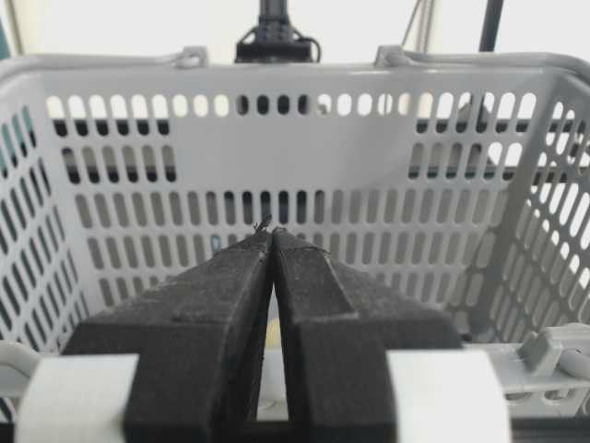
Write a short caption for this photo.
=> A black gripper reaches toward a grey slotted basket.
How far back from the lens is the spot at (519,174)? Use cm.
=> roughly 51.8 centimeters
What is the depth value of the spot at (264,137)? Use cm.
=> roughly 48.6 centimeters
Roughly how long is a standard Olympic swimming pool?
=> 50 metres
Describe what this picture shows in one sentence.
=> A black two-fingered gripper with white blocks on its sides points toward a light grey plastic basket full of slots.
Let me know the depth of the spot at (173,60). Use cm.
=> roughly 44.9 centimeters
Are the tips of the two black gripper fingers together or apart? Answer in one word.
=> Together
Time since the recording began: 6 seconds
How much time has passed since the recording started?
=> 6 seconds have passed since the recording started.
